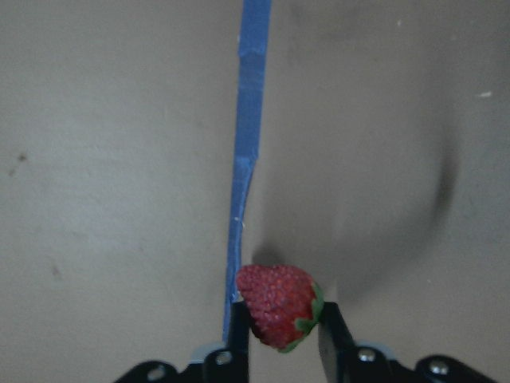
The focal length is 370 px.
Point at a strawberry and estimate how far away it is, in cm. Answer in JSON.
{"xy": [282, 295], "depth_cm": 13.9}
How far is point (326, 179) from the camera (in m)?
0.154
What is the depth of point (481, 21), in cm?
13.5
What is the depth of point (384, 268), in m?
0.165
